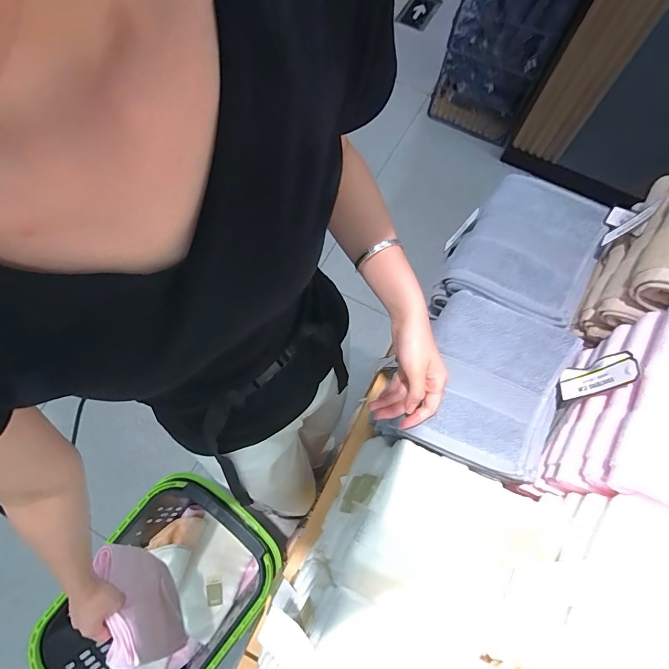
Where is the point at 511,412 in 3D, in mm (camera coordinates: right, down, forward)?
(214, 99, 471)

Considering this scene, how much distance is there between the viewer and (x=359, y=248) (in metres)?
0.47

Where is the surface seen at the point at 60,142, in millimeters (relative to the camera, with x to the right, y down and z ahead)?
(-113, -77, 165)

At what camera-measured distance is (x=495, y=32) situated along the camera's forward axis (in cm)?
180.8

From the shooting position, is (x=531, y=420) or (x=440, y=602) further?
(x=531, y=420)

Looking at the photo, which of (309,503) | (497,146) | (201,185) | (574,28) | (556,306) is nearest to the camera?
(201,185)

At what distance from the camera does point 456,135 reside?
2.14 m

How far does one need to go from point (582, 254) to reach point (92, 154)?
0.59 meters

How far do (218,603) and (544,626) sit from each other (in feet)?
2.96

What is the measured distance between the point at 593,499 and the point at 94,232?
1.578 feet

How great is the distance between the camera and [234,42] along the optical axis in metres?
0.19

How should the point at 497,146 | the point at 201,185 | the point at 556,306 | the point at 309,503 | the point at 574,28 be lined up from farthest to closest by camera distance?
the point at 497,146 → the point at 574,28 → the point at 309,503 → the point at 556,306 → the point at 201,185

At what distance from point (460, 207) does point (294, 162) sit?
2.01 m

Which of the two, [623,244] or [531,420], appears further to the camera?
[623,244]

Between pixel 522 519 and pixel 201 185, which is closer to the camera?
pixel 201 185

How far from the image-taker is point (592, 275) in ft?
1.83

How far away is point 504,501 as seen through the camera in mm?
445

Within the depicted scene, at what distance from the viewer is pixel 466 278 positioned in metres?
0.56

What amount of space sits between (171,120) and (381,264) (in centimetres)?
30.5

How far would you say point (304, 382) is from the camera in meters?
0.48

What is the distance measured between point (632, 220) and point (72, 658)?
1347 mm

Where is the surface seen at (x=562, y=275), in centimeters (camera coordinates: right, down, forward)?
(30.8, -7.3, 55.4)

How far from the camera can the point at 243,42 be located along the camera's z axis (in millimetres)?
191
